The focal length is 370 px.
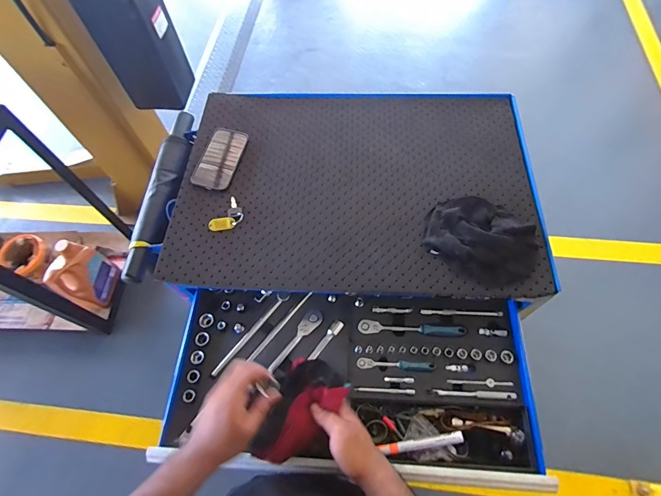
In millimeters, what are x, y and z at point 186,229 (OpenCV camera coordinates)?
(-265, -34, 688)

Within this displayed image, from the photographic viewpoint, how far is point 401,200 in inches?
28.02

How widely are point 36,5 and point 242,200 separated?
0.940 m

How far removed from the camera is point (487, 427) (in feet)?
1.991

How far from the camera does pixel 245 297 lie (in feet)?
2.340

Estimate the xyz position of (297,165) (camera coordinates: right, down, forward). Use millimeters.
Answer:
(-68, -169, 763)

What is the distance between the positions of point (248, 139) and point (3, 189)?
2209mm

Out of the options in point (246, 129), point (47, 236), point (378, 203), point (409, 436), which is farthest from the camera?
point (47, 236)

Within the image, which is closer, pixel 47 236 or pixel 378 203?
pixel 378 203

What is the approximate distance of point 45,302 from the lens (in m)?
1.563

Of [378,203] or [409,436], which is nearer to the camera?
[409,436]

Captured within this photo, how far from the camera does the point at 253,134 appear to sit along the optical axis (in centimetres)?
80.9

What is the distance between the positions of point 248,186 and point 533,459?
2.204 feet

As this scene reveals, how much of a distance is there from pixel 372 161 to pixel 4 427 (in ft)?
5.938

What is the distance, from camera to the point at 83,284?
156.0 cm

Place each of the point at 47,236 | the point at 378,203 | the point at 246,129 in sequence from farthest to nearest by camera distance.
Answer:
the point at 47,236, the point at 246,129, the point at 378,203

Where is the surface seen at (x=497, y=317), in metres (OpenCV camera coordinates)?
(0.306, 0.128, 0.685)

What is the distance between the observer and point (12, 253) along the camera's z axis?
1.636 metres

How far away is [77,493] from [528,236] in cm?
172.3

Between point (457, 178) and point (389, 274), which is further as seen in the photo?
point (457, 178)

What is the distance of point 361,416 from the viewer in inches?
25.09

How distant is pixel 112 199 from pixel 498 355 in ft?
6.278

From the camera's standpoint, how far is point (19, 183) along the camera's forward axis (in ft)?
7.170
